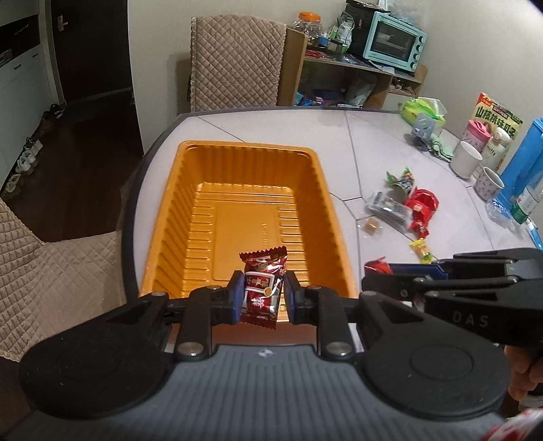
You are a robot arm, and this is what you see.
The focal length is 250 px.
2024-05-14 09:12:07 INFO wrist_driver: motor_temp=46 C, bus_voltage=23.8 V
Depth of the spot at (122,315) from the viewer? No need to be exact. Roughly 3 inches.
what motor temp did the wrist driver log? It logged a motor temp of 46 C.
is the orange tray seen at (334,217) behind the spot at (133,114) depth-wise no
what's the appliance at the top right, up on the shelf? a microwave, looks like a toy one
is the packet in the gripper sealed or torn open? It looks sealed.
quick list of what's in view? orange tray, wrapped packet, black gripper, table, small colourful items, cups, microwave, chairs
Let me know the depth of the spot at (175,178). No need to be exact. I'd say 13 inches.
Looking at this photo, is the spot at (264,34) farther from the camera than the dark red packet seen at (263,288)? yes
